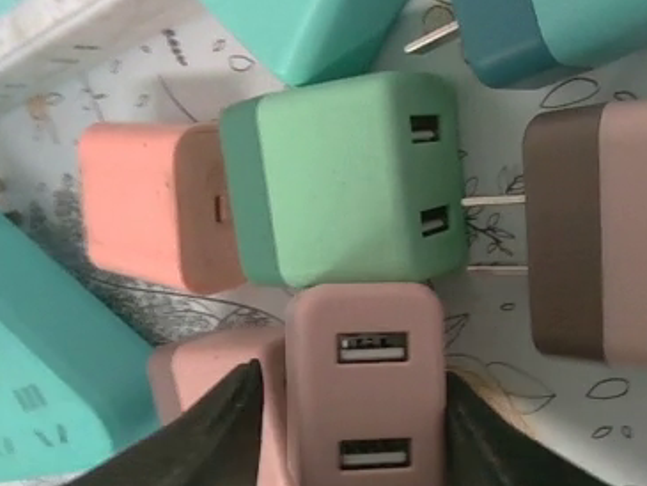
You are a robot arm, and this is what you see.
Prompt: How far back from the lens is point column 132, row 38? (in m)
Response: 0.203

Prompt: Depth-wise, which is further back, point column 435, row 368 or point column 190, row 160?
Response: point column 190, row 160

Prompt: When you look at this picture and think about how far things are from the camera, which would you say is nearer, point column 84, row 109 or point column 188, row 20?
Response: point column 188, row 20

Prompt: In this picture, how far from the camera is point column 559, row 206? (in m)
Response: 0.107

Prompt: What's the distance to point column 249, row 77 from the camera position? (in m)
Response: 0.183

